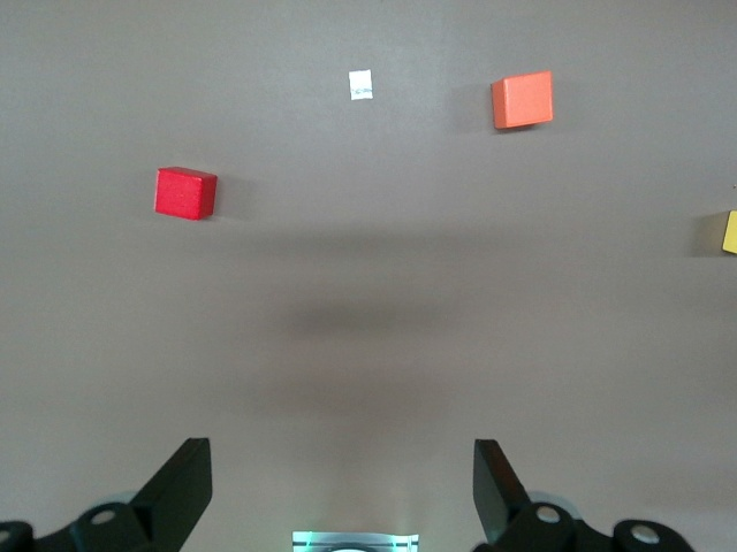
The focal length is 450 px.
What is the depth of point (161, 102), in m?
0.506
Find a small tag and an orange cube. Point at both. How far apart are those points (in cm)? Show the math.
Small tag: pixel (359, 86), depth ≈ 50.1 cm
Orange cube: pixel (521, 100), depth ≈ 46.5 cm
Difference in the image plane ≈ 17.3 cm
Depth difference = 50.1 − 46.5 = 3.6 cm
Straight-line distance = √(difference in the image plane² + depth difference²) = √(17.3² + 3.6²) = 17.7 cm
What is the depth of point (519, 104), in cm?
46.6
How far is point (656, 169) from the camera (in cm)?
52.7
